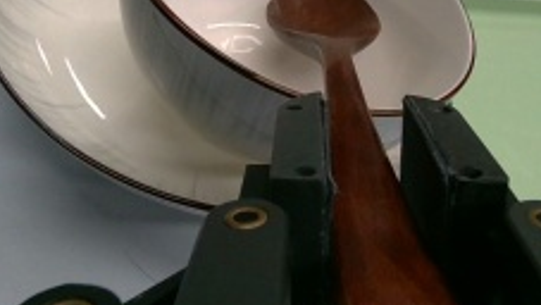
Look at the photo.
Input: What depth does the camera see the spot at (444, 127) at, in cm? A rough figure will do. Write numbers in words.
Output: Nine centimetres
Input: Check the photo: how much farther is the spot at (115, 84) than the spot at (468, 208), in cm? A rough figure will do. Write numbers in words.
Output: Twelve centimetres
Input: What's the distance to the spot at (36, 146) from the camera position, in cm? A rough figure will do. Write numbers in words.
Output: Eighteen centimetres
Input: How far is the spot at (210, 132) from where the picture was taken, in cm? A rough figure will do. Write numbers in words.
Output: Fifteen centimetres
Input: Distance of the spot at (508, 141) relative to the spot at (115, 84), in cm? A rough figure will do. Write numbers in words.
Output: Nineteen centimetres
